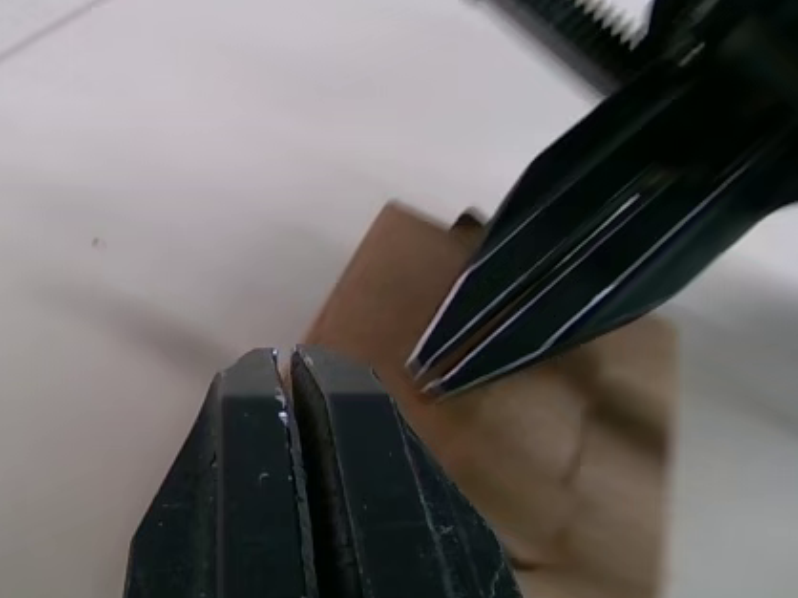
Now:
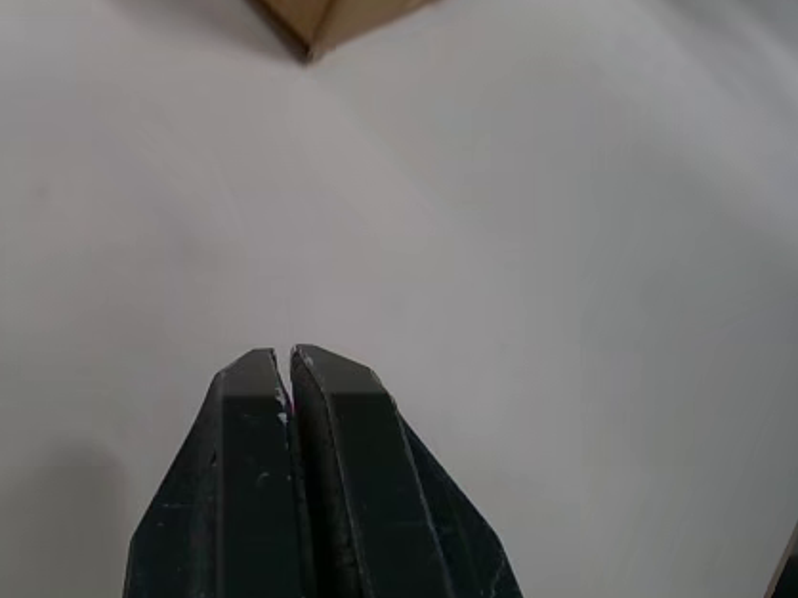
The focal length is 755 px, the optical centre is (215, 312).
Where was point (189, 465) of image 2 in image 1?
on the gripper
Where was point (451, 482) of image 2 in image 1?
on the gripper
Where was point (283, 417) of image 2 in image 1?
on the gripper
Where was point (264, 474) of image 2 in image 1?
on the gripper
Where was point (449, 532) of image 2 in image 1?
on the gripper
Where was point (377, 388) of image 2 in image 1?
on the gripper
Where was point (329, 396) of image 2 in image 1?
on the gripper
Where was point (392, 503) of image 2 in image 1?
on the gripper
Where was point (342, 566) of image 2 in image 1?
on the gripper
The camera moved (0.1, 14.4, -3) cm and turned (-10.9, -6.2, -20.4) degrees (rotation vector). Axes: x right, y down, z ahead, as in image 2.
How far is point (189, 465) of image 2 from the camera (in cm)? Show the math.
In image 1: it moves with the camera, so can't triangulate
Depth by eye ≈ 7.3 cm
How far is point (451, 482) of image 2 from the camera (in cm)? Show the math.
In image 1: it moves with the camera, so can't triangulate
Depth by eye ≈ 7.0 cm
